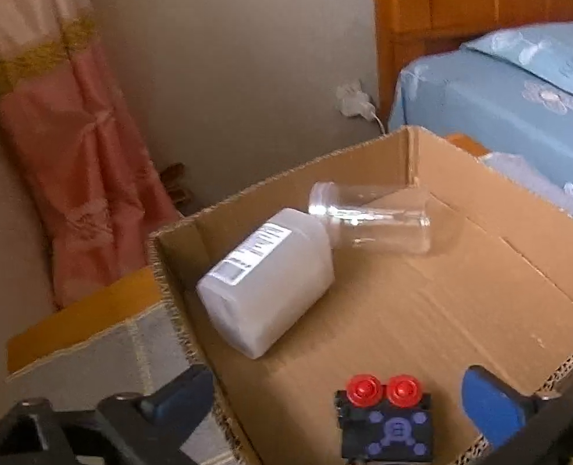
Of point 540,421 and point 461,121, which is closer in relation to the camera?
point 540,421

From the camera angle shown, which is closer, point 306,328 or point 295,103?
point 306,328

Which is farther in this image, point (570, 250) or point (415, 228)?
point (415, 228)

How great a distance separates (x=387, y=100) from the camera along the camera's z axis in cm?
115.0

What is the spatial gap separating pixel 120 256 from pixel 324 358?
575mm

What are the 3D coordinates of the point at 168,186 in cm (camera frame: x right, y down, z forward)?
(-30.3, -12.1, 108.7)

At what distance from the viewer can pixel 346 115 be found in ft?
4.169

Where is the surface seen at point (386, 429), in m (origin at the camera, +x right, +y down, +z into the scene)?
(0.050, 0.101, 0.201)

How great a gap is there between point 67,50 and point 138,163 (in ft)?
1.056

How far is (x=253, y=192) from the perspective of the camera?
338mm

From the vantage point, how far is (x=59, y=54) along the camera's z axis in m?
0.595

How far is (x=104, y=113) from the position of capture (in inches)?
28.08

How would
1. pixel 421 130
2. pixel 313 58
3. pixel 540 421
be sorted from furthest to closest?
1. pixel 313 58
2. pixel 421 130
3. pixel 540 421

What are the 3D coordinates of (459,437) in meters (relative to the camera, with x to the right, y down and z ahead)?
(0.095, 0.115, 0.210)

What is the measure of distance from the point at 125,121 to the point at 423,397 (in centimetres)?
79.2

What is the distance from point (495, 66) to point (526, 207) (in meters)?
0.856

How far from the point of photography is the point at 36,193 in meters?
0.747

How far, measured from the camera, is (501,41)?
37.30 inches

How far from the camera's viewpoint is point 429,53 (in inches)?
41.12

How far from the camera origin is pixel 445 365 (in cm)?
24.9

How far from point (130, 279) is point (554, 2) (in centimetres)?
146.7

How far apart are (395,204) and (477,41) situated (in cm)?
94.4

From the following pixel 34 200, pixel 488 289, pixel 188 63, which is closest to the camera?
pixel 488 289
